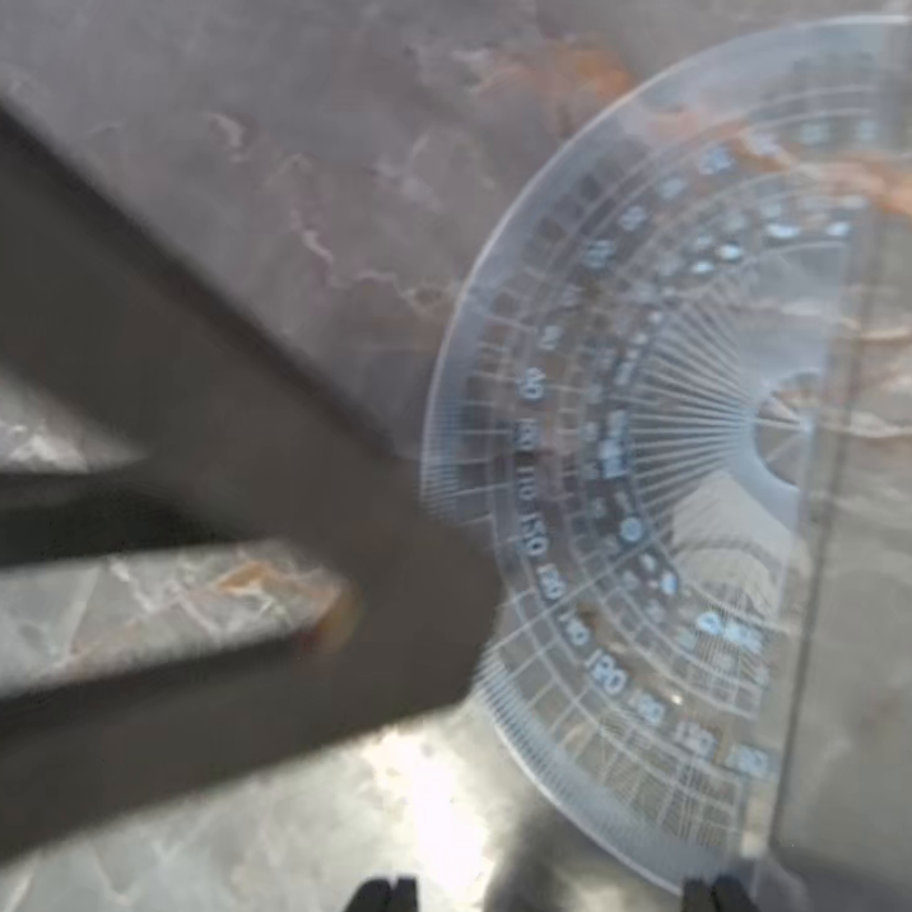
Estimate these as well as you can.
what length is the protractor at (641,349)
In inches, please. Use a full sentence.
The real-world length of the protractor at (641,349) comes to approximately 3.8 inches.

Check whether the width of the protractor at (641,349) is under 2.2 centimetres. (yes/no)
no

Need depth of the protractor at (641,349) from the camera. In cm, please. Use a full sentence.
The camera sees the protractor at (641,349) at a depth of 11.5 centimetres.

